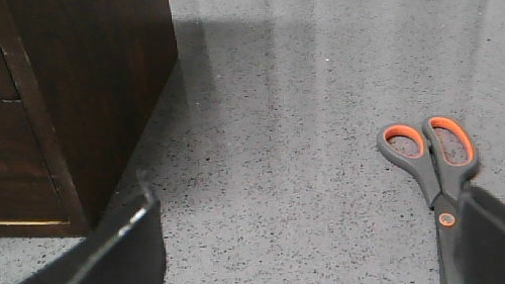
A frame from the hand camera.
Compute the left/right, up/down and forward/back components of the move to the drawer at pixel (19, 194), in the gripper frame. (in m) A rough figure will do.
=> 0.18 meters left, 0.10 meters down, 0.18 meters forward
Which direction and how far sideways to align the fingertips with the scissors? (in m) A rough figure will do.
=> 0.10 meters right
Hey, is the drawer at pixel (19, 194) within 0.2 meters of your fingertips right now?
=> no
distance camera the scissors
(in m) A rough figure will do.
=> 0.37 meters
